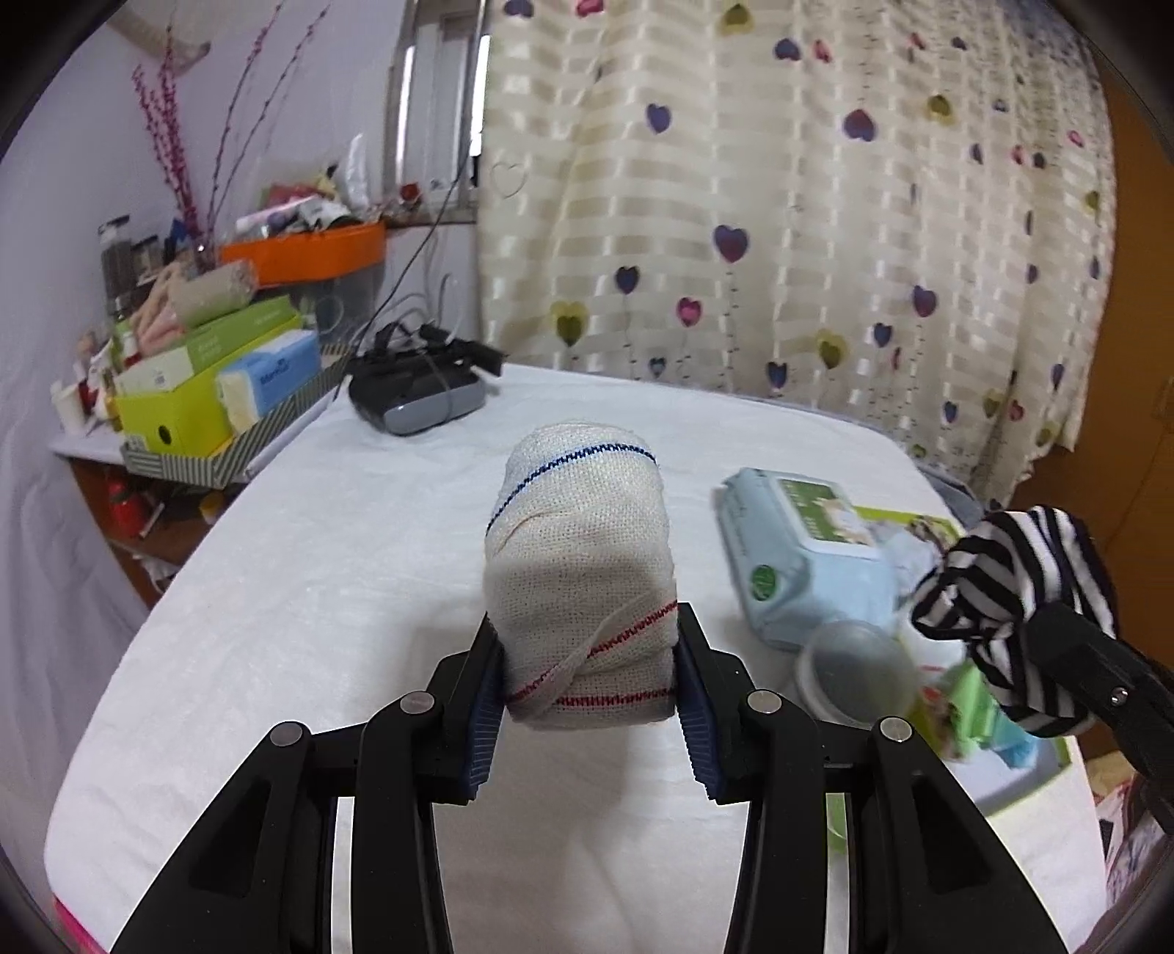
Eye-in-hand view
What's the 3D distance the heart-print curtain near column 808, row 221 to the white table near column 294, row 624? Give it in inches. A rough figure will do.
31
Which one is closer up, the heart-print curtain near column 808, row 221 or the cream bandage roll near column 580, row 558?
cream bandage roll
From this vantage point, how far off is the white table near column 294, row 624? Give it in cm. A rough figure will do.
24
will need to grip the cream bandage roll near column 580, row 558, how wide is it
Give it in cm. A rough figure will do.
4
